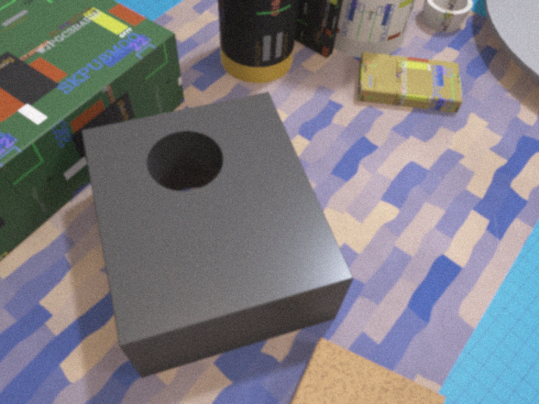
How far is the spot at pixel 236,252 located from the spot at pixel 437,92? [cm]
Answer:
approximately 20.9 centimetres
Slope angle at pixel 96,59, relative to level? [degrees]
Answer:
approximately 0°
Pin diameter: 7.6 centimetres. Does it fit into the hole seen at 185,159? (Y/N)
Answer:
N
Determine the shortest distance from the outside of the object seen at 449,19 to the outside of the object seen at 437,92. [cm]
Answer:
approximately 4.8 centimetres
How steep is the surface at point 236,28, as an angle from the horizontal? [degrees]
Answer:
approximately 90°
